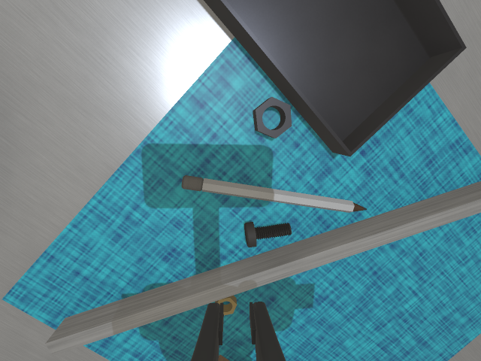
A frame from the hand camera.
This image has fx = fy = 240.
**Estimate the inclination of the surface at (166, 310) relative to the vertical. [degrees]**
about 90 degrees

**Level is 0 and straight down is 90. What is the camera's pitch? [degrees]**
about 75 degrees

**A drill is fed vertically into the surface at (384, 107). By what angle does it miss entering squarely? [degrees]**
about 89 degrees

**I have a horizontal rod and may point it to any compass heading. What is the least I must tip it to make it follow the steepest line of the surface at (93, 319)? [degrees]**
about 90 degrees

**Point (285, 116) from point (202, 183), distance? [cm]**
about 6 centimetres

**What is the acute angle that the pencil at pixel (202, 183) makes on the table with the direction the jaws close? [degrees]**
about 11 degrees

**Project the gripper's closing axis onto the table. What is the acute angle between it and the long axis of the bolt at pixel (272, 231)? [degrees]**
about 6 degrees

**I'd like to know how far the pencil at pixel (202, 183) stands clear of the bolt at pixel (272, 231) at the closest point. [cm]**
about 1 centimetre

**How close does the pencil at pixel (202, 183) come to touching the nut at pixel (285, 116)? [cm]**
about 3 centimetres

